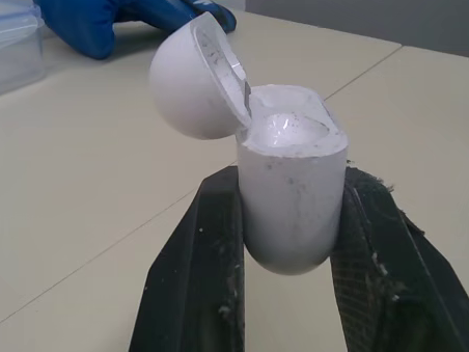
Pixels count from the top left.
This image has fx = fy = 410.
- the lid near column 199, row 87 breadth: 1.9 cm
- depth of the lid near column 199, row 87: 7.2 cm
